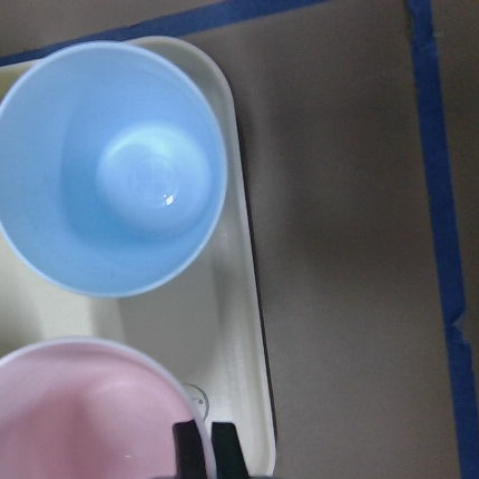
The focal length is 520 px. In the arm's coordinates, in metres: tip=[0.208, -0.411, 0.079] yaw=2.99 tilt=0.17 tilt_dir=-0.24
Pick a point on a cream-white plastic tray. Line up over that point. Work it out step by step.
Cream-white plastic tray: pixel (250, 333)
Where the gripper would land: (222, 372)
Offset right in the picture ≈ 0.012 m
Offset up in the picture ≈ 0.019 m
Picture right, in the arm's axes = (cos(yaw), sin(yaw)) = (cos(2.99), sin(2.99)) = (-0.989, 0.151)
Picture up, in the arm's axes = (-sin(yaw), cos(yaw)) = (-0.151, -0.989)
Move = offset right × picture right + offset up × picture up = 0.012 × (-0.989, 0.151) + 0.019 × (-0.151, -0.989) = (-0.015, -0.017) m
Target = tip + move = (0.208, -0.411) + (-0.015, -0.017) = (0.193, -0.428) m
Length of the move = √((-0.015)² + (-0.017)²) = 0.023 m
Lined up already (within 0.02 m)? 0.023 ≥ 0.02, so no
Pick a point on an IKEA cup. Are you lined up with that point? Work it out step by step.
IKEA cup: pixel (62, 457)
Where the gripper would land: (222, 372)
Offset right in the picture ≈ -0.060 m
Offset up in the picture ≈ -0.021 m
Picture right, in the arm's axes = (cos(yaw), sin(yaw)) = (cos(2.99), sin(2.99)) = (-0.989, 0.151)
Picture up, in the arm's axes = (-sin(yaw), cos(yaw)) = (-0.151, -0.989)
Move = offset right × picture right + offset up × picture up = -0.060 × (-0.989, 0.151) + (-0.021) × (-0.151, -0.989) = (0.063, 0.012) m
Target = tip + move = (0.208, -0.411) + (0.063, 0.012) = (0.271, -0.399) m
Length of the move = √(0.063² + 0.012²) = 0.064 m
Lined up (within 0.02 m)? 0.064 ≥ 0.02, so no
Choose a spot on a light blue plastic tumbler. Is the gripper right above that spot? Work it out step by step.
Light blue plastic tumbler: pixel (107, 168)
Where the gripper would land: (222, 372)
Offset right in the picture ≈ -0.051 m
Offset up in the picture ≈ 0.096 m
Picture right, in the arm's axes = (cos(yaw), sin(yaw)) = (cos(2.99), sin(2.99)) = (-0.989, 0.151)
Picture up, in the arm's axes = (-sin(yaw), cos(yaw)) = (-0.151, -0.989)
Move = offset right × picture right + offset up × picture up = -0.051 × (-0.989, 0.151) + 0.096 × (-0.151, -0.989) = (0.036, -0.103) m
Target = tip + move = (0.208, -0.411) + (0.036, -0.103) = (0.244, -0.514) m
Length of the move = √(0.036² + (-0.103)²) = 0.109 m
Lined up (within 0.02 m)? 0.109 ≥ 0.02, so no
